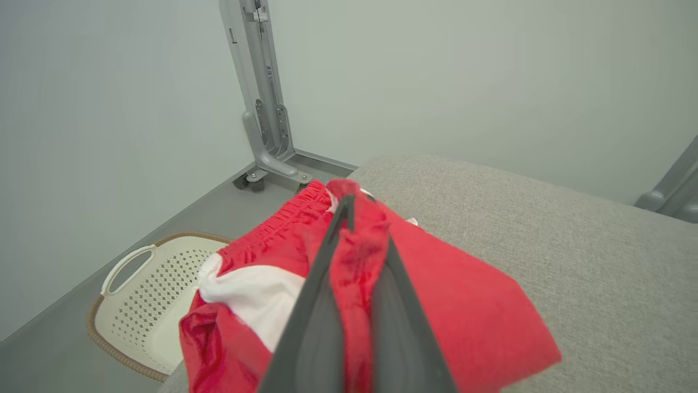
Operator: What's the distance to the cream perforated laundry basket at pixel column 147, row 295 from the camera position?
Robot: Estimated at 0.529 m.
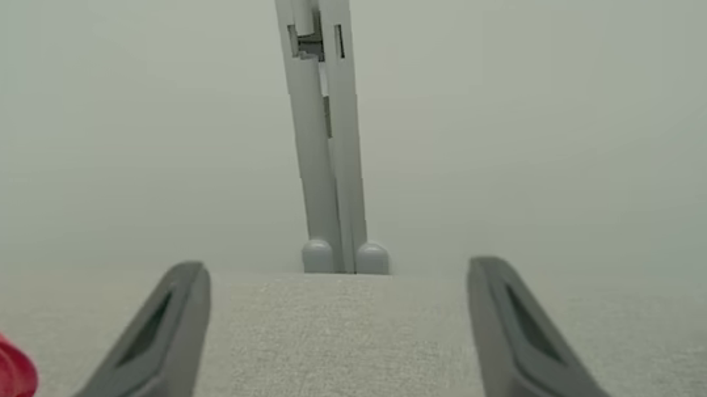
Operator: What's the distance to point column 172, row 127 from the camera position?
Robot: Estimated at 0.783 m.
